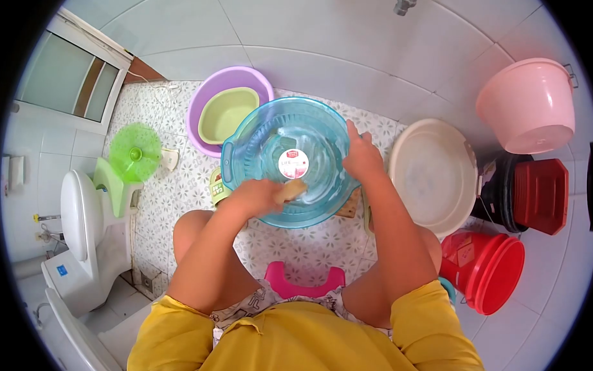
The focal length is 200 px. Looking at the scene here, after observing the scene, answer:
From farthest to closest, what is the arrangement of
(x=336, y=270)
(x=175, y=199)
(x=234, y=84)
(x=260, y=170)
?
(x=175, y=199) → (x=336, y=270) → (x=234, y=84) → (x=260, y=170)

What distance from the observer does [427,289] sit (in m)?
0.197

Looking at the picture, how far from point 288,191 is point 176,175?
707mm

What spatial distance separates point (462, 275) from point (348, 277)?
19.98 inches

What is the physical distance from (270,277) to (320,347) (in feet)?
1.721

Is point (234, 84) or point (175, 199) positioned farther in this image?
point (175, 199)

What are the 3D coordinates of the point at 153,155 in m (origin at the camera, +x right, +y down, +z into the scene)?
(-0.661, -0.139, 0.726)

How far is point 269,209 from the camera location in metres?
0.311

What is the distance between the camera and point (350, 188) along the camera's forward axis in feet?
1.345

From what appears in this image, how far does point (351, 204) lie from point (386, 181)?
23.1 centimetres

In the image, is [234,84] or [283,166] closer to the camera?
[283,166]

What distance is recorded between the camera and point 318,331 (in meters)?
0.234

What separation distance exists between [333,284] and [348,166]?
0.509 m

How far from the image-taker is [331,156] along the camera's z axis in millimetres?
517

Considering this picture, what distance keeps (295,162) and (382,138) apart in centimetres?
45.3

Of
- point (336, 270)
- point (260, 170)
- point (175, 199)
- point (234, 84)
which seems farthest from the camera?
point (175, 199)

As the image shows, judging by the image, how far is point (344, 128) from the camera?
0.409 metres

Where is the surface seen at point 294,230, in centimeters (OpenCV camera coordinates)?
(-0.7, 18.3, 78.8)

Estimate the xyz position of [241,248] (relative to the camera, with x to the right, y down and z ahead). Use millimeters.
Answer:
(-236, 270, 796)

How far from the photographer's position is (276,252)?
0.795m

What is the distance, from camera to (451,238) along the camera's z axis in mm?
691

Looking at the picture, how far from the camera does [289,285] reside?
0.616 metres
